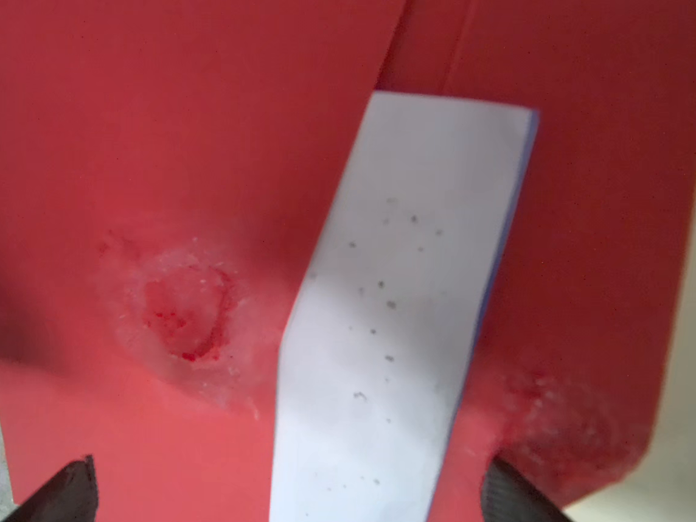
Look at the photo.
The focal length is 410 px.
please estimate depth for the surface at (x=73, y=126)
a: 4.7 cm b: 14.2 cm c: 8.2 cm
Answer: c
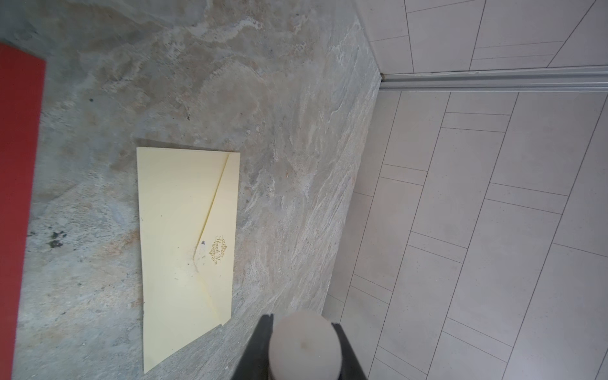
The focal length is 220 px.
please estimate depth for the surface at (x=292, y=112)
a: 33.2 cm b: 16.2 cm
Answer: a
